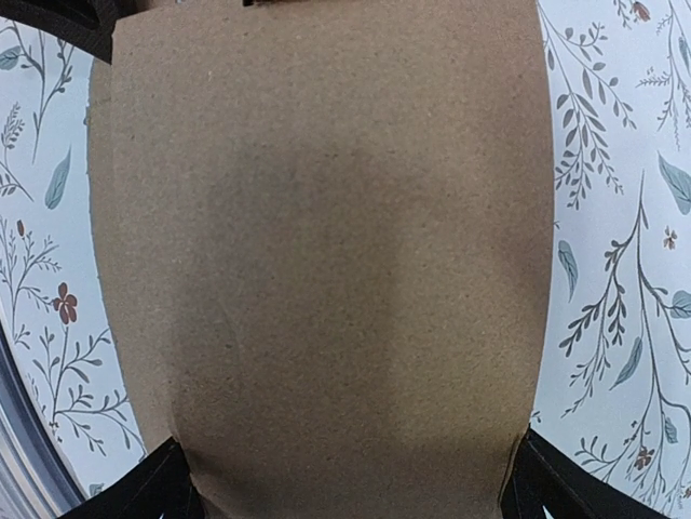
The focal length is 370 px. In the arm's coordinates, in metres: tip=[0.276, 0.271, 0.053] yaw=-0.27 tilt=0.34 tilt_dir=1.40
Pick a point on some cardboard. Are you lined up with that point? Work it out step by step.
Cardboard: pixel (322, 173)
Spot straight below the gripper: (351, 447)
Error right in the image ≈ -0.004 m
Error up in the image ≈ 0.071 m
Image right, in the arm's axes = (cos(yaw), sin(yaw)) = (cos(-0.27), sin(-0.27)) = (0.964, -0.267)
Image up, in the arm's axes = (-sin(yaw), cos(yaw)) = (0.267, 0.964)
Move = error right × image right + error up × image up = -0.004 × (0.964, -0.267) + 0.071 × (0.267, 0.964) = (0.015, 0.070) m
Target = tip + move = (0.276, 0.271) + (0.015, 0.070) = (0.291, 0.341) m
Distance to move = √(0.015² + 0.070²) = 0.072 m
Lined up (within 0.02 m)? 0.072 ≥ 0.02, so no
